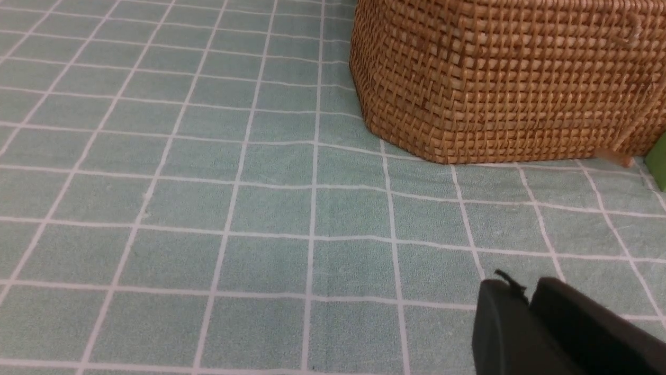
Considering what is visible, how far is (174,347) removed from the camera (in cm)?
22.1

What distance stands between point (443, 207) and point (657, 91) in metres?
0.163

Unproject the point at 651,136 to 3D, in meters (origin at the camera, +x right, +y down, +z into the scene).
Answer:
(0.233, -0.037, 0.350)

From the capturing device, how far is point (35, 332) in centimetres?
21.9

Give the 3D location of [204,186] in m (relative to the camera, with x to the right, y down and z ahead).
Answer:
(-0.079, -0.001, 0.296)

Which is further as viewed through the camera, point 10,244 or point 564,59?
point 564,59

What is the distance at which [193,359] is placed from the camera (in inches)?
8.56

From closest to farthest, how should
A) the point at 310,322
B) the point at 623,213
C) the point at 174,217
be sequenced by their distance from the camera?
1. the point at 310,322
2. the point at 174,217
3. the point at 623,213

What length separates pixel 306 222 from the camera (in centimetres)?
28.3

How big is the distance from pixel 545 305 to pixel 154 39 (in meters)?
0.396

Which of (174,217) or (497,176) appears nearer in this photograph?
(174,217)

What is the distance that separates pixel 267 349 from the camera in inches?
8.84

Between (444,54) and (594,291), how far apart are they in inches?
6.31

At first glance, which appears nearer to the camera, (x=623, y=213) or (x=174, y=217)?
(x=174, y=217)

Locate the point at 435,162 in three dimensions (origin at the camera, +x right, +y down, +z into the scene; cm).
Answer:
(7.2, -1.8, 33.3)

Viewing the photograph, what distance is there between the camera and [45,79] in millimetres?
355

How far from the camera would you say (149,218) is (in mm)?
273

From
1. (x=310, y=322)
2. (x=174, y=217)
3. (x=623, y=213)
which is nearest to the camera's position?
(x=310, y=322)

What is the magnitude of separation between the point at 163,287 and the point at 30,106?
0.184 metres

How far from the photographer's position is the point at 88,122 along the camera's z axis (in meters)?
0.326

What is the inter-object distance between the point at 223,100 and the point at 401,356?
0.749 ft

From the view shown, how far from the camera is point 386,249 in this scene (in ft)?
0.903

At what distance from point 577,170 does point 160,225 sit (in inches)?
11.29
